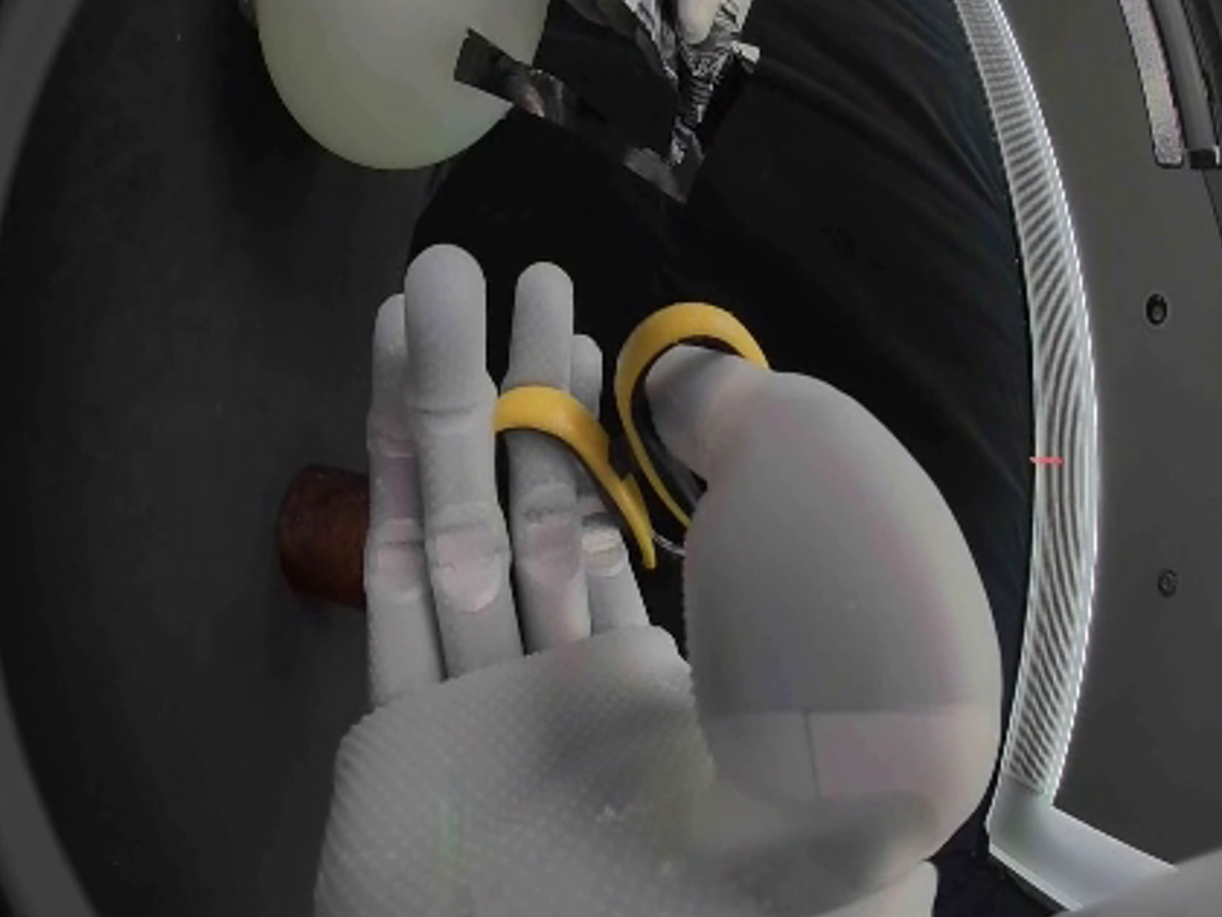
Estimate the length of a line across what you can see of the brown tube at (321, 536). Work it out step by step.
Real span ≈ 7.6 cm
Edge pixels: (317, 598), (327, 468)
Span in pixels = √((327 − 317)² + (598 − 468)²) = 130 px
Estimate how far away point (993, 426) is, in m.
0.977
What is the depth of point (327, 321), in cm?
23.5
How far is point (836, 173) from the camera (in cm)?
90.2
